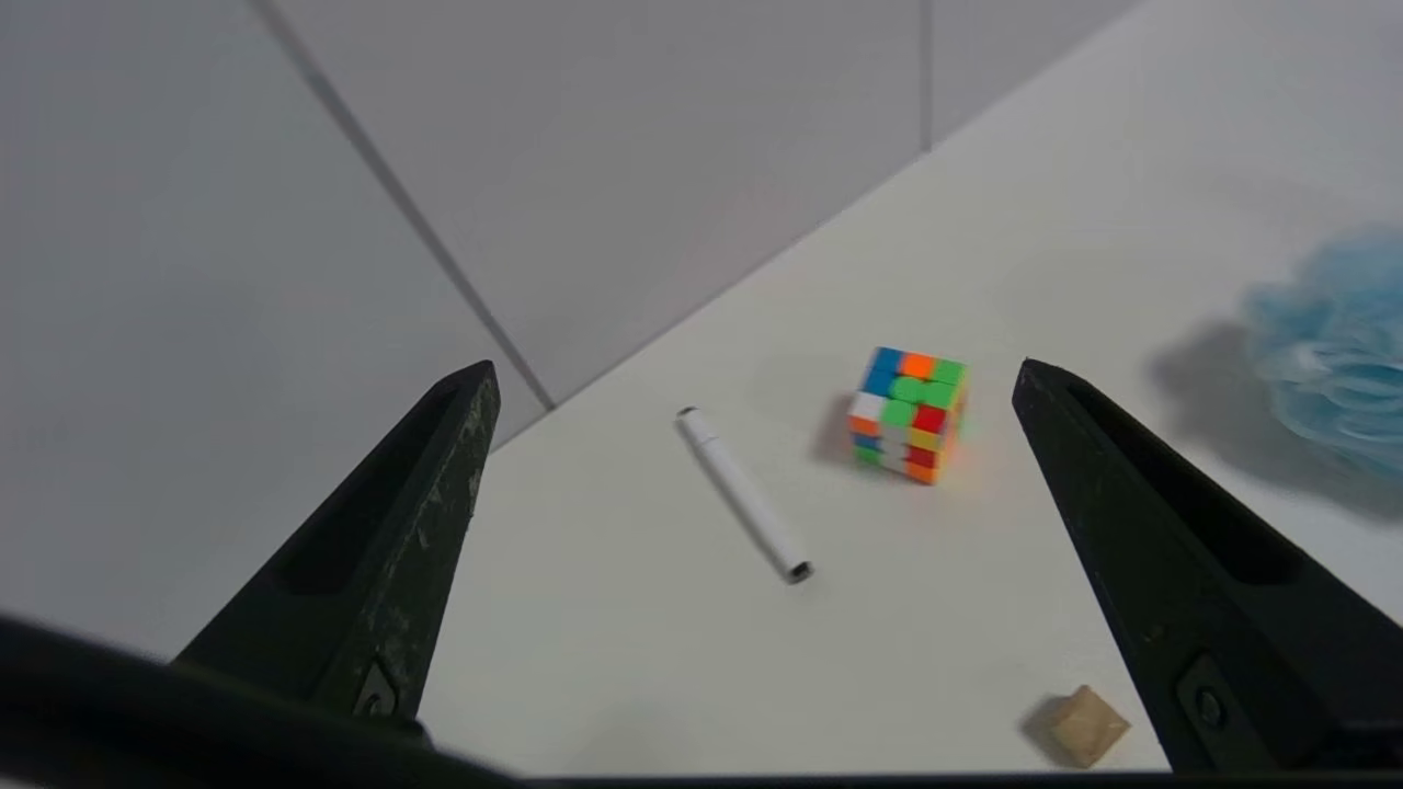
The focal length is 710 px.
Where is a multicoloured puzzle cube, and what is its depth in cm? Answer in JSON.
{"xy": [907, 414], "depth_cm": 41.2}
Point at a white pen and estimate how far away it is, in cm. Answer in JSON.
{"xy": [743, 495], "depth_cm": 47.0}
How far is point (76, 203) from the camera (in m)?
0.339
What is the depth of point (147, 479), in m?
0.438
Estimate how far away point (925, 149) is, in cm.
63.4
